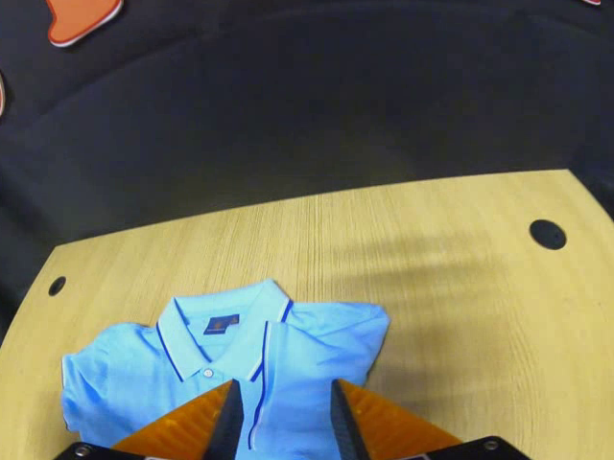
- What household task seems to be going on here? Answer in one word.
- Folding
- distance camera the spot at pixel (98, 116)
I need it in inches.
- 12.3 in.
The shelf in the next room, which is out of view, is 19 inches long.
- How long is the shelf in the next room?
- The shelf in the next room is 19 inches long.
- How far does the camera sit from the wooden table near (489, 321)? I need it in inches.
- 9.6 in.
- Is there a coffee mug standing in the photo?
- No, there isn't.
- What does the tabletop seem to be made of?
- The tabletop seems to be made of wood.
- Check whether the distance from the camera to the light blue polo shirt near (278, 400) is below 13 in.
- Yes.
